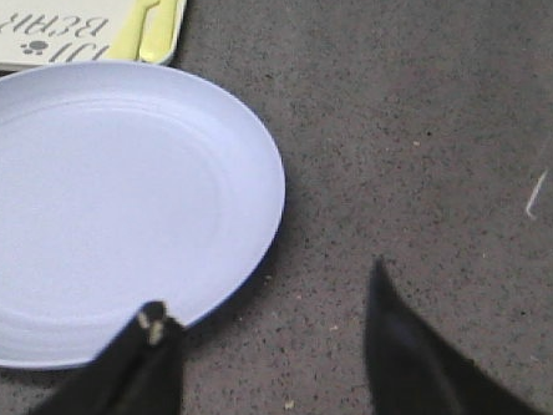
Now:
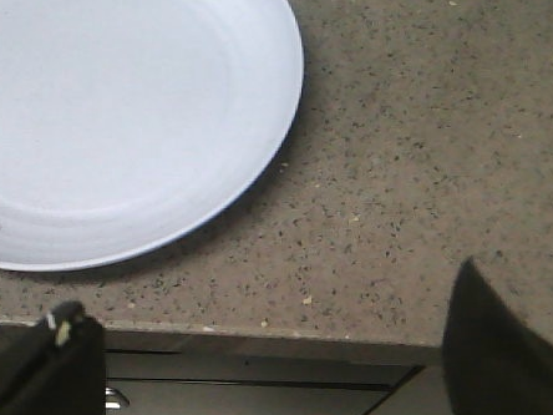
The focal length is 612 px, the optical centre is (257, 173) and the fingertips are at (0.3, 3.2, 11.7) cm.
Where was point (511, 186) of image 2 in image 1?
[478, 299]
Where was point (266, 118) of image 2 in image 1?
[251, 235]
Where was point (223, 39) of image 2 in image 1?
[214, 169]
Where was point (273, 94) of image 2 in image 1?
[258, 213]
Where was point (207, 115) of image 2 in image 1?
[197, 233]
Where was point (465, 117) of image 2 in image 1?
[432, 238]
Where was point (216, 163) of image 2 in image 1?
[203, 275]
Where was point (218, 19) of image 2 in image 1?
[210, 153]
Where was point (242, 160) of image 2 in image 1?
[227, 272]
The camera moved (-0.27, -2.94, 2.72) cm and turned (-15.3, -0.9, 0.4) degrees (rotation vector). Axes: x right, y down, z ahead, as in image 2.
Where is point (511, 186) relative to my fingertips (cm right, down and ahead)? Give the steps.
Match in image 1: (478, 299)
Lens distortion: small
Corrected for the turn = (478, 299) rotated by (15.3, 0.9, -0.4) degrees = (485, 132)
Disparity in y = 132 - 186 = -54 px
Pixels from centre = 132 - 173 = -41 px
Depth = (focal length · move down - pixels from centre · move ahead) / disparity = (612 · (-2.94) - (-41) · 2.72) / (-54) = (-1799.28 - (-111.52)) / (-54) = -1687.76 / (-54) = 31.3 cm
Right of the camera = (x - centre x) · depth / focal length = (511 - 257) · 31.3 / 612 = 13.0 cm
Down from the camera = (y - centre y) · depth / focal length = (186 - 173) · 31.3 / 612 = 0.7 cm
From the fingertips = (right, down, depth) - fingertips = (13.0, 0.7, 31.3) - (0.3, 3.2, 11.7) = (12.7, -2.5, 19.6) cm
Is that point where the fingertips would close? no
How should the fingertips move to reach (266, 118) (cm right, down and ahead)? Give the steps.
Match in image 1: (251, 235)
Lens distortion: small
Corrected for the turn = (251, 235) rotated by (15.3, 0.9, -0.4) degrees = (261, 70)
Disparity in y = 70 - 118 = -48 px
Pixels from centre = 70 - 173 = -103 px
Depth = (focal length · move down - pixels from centre · move ahead) / disparity = (612 · (-2.94) - (-103) · 2.72) / (-48) = (-1799.28 - (-280.16)) / (-48) = -1519.12 / (-48) = 31.6 cm
Right of the camera = (x - centre x) · depth / focal length = (266 - 257) · 31.6 / 612 = 0.5 cm
Down from the camera = (y - centre y) · depth / focal length = (118 - 173) · 31.6 / 612 = -2.8 cm
From the fingertips = (right, down, depth) - fingertips = (0.5, -2.8, 31.6) - (0.3, 3.2, 11.7) = (0.2, -6.0, 19.9) cm
Is that point where the fingertips would close? no
